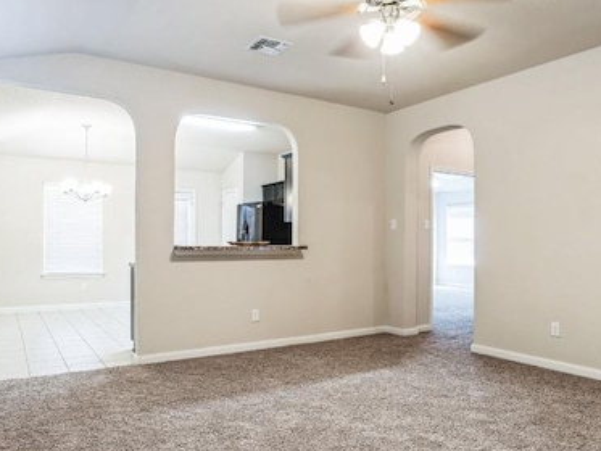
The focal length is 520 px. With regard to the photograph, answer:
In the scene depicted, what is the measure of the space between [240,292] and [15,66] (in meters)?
2.56

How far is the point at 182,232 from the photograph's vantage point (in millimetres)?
9655

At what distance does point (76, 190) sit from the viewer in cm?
798

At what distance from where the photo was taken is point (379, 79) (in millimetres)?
4713

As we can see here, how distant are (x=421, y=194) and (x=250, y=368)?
2.83 meters

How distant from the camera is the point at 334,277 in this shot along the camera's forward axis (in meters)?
5.52

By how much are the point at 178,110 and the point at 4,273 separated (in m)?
5.00

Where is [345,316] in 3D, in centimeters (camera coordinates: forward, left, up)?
(559, -49, -99)

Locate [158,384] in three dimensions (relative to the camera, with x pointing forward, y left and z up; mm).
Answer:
(3815, 1026, -1157)

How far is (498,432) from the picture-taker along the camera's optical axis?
109 inches

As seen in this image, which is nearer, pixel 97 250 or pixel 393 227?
pixel 393 227

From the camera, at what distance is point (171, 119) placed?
4617 millimetres

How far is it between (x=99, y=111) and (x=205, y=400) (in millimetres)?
3979

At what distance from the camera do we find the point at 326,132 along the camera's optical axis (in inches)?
217

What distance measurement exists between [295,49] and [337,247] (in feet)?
7.34

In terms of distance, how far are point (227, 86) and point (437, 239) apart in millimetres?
8673

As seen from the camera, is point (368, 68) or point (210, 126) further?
point (210, 126)

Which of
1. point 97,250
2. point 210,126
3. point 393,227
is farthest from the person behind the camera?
point 97,250

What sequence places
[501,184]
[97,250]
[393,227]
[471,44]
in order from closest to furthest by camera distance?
[471,44] < [501,184] < [393,227] < [97,250]

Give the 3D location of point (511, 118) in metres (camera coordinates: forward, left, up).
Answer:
(4.50, -1.84, 0.93)

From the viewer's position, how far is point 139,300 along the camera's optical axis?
14.5 feet

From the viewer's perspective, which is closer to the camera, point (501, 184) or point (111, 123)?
point (501, 184)

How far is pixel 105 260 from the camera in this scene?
8.80 meters
